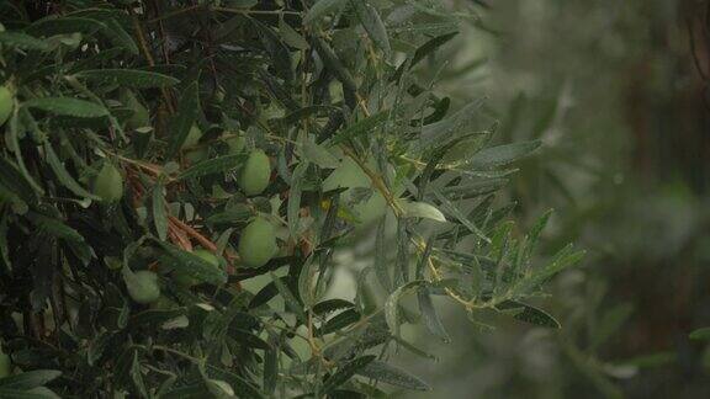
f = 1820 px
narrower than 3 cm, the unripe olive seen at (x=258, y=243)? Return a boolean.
True
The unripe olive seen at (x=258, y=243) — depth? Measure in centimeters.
88.7 cm
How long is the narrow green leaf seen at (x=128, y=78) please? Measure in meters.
0.048 m
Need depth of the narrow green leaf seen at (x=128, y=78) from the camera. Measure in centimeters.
84.8 cm
